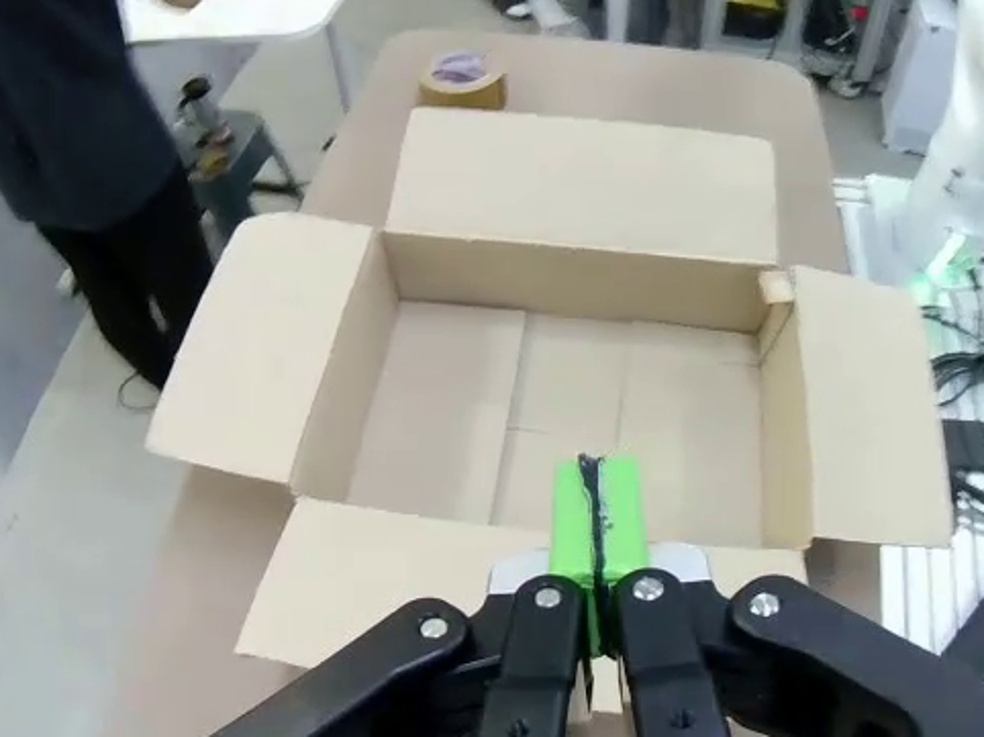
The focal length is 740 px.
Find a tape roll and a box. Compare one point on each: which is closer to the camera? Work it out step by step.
Tape roll: at (460, 82), depth ≈ 85.2 cm
Box: at (570, 290), depth ≈ 66.4 cm
Depths: 66.4 < 85.2
Closer: box
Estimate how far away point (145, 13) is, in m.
1.12
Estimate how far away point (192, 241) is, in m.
1.16
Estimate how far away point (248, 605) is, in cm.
51.8
